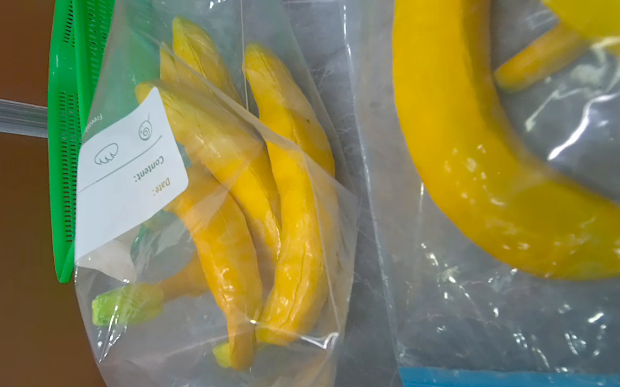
Query: How far back from the lens is the spot at (5, 267), in mm? Roughly is fine. Number only.
Result: 598
Query: Farther one, the spot at (615, 269) or the bananas near (241, 198)?
Result: bananas near (241, 198)
Query: What's the depth of the spot at (606, 302) in this frame, in mm? Roughly is fine. Number only.
Result: 132
Query: Report the depth value at the spot at (345, 148). In mm, please. Roughly is fine. Number only.
Result: 228
Query: Depth to the spot at (364, 244), please. In mm, please. Roughly is fine. Number only.
Result: 211
Query: Which is the more faraway one, the spot at (617, 9) or the spot at (72, 324)?
Result: spot at (72, 324)
Query: The spot at (615, 269) is how far from the bananas near (241, 198), in mm? Roughly is fine. Number only.
Result: 151
